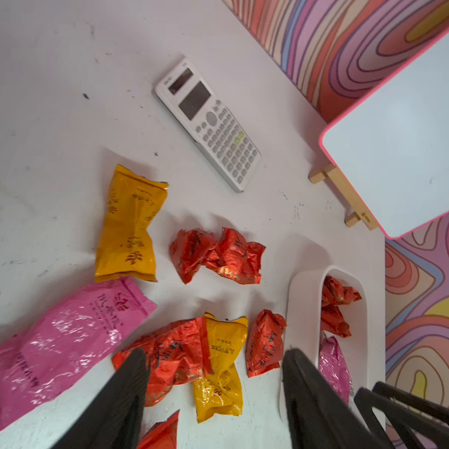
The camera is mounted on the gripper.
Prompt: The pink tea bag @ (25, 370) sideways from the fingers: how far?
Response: Left by 5 inches.

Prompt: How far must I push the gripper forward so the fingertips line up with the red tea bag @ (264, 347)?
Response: 6 inches.

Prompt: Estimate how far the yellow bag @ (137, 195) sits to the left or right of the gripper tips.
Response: Left by 3 inches.

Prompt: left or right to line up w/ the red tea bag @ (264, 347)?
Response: Right.

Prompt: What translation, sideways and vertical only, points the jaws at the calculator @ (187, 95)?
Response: Left by 1 inch and up by 3 inches.

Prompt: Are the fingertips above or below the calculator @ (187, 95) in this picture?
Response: In the picture, the fingertips are below the calculator @ (187, 95).

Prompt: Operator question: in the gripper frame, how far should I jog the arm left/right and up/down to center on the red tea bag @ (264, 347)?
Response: It's 3 inches right and 8 inches down in the gripper's frame.

